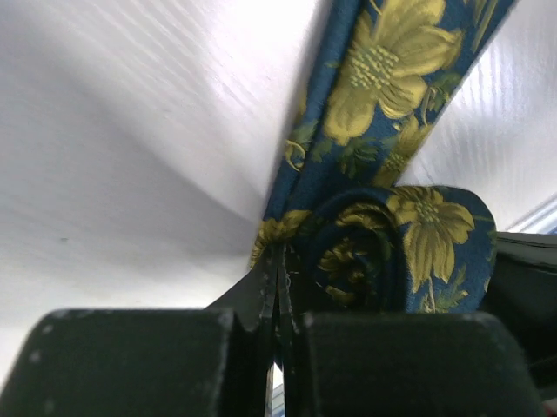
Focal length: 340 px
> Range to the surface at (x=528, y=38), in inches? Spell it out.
five inches
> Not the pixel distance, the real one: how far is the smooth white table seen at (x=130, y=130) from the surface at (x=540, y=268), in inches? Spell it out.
seven inches
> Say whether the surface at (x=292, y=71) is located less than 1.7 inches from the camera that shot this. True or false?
false
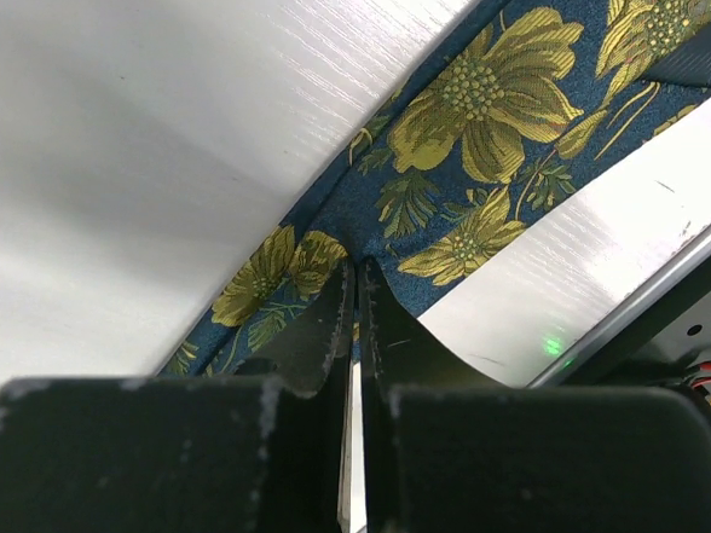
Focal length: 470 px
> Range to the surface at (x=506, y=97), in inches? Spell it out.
six inches
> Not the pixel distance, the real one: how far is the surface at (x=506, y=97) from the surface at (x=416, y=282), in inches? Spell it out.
three inches
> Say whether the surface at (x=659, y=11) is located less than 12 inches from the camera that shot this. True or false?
true
